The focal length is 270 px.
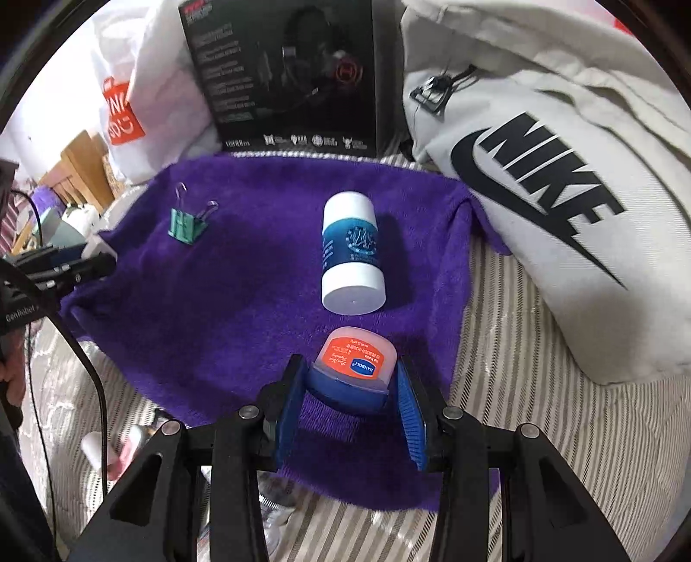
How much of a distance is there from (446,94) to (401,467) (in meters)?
0.24

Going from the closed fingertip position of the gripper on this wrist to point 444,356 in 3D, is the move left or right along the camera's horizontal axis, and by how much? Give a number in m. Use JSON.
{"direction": "right", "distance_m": 0.042}

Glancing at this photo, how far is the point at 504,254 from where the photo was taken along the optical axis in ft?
0.59

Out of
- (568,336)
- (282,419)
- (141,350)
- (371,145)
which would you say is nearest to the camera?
(282,419)

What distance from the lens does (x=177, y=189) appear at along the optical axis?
0.24 meters

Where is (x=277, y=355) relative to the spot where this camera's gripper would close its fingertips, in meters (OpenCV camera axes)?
(-0.045, 0.000, 0.022)

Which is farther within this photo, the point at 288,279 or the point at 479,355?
the point at 288,279

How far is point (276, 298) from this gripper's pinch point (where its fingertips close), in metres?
0.07

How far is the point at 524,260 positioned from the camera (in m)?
0.15

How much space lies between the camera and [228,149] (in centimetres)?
28.5

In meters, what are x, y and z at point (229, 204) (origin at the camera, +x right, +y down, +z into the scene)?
(-0.114, -0.085, 0.223)

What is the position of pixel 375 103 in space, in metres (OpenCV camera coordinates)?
(0.022, -0.173, 0.195)

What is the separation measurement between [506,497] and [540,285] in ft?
0.46

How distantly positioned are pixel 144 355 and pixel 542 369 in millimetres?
281

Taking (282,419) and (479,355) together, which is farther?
(479,355)

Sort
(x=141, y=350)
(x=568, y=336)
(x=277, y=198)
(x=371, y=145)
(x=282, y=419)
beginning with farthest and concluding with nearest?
(x=371, y=145) > (x=277, y=198) > (x=141, y=350) > (x=568, y=336) > (x=282, y=419)

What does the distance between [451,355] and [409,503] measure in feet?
0.27

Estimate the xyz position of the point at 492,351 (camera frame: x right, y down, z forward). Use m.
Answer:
(0.088, 0.036, 0.146)

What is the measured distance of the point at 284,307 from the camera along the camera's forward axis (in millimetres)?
166

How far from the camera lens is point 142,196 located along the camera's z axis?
0.706 feet

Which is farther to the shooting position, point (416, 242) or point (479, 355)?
point (416, 242)

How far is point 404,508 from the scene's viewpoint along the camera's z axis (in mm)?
101

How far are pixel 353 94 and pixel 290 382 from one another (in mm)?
235

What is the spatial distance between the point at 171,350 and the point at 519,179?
0.825 feet

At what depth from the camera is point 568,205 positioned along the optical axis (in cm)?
9.8

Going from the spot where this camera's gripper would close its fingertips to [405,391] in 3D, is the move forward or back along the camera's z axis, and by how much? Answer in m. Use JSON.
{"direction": "back", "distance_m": 0.034}

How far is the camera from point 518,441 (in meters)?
0.06
